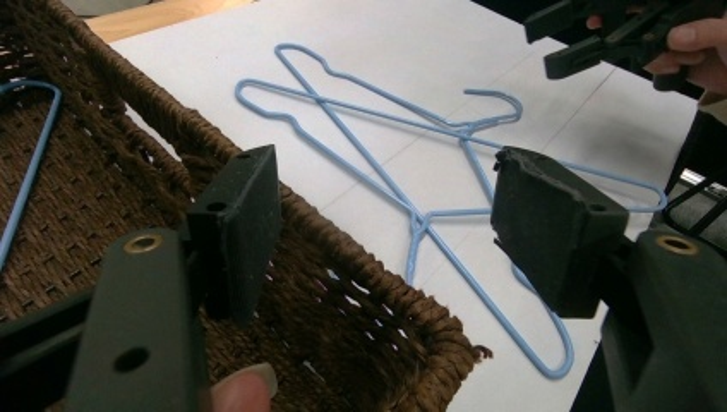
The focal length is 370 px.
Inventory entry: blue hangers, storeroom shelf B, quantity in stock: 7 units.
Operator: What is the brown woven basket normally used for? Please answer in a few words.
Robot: Storing or carrying items
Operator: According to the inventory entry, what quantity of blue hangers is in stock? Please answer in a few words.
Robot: 7 units
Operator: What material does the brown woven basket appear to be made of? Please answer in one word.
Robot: Wicker
Operator: In terms of depth, which comes first from the camera: the spot at x=28, y=24 or the wicker basket at x=360, y=327?
Robot: Should be the wicker basket at x=360, y=327.
Operator: which is nearer, the spot at x=396, y=36 or the spot at x=194, y=181
Robot: The spot at x=194, y=181 is closer to the camera.
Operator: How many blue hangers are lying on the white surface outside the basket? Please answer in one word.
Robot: Two
